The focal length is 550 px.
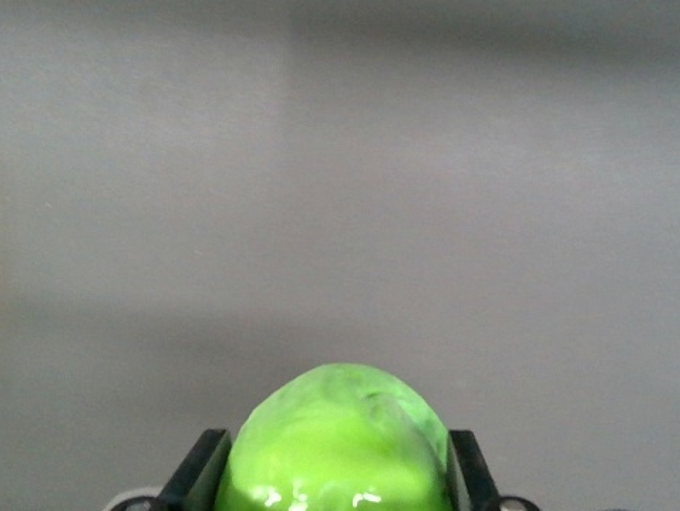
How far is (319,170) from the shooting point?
534 millimetres

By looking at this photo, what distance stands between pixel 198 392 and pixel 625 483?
44.2cm

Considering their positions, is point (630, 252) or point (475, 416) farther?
point (475, 416)

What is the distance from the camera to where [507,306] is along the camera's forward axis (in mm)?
525

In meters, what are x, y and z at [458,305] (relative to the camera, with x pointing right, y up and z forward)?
(0.116, -0.049, 0.531)

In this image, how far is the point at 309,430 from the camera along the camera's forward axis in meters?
0.12

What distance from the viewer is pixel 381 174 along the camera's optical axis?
527 mm

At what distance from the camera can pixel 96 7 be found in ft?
1.78

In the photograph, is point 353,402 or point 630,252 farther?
point 630,252

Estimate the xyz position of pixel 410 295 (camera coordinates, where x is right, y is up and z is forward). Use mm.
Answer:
(69, -39, 536)

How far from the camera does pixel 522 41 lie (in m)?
0.50

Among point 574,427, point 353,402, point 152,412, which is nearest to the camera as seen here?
point 353,402

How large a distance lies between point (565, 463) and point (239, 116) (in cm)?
47.0

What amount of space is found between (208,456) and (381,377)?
0.05 metres

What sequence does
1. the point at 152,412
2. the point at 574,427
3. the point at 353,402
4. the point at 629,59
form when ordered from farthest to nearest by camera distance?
the point at 152,412, the point at 574,427, the point at 629,59, the point at 353,402

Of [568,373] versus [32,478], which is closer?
[568,373]

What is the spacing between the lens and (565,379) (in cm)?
52.6

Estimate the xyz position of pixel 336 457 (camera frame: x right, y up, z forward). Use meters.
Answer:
(-0.001, -0.043, 0.116)

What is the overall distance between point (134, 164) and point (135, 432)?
27.9 cm

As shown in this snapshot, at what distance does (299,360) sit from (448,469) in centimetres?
42.5

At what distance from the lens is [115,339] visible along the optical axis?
22.74 inches

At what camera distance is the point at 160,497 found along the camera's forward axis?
120mm

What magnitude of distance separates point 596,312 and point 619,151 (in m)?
0.15
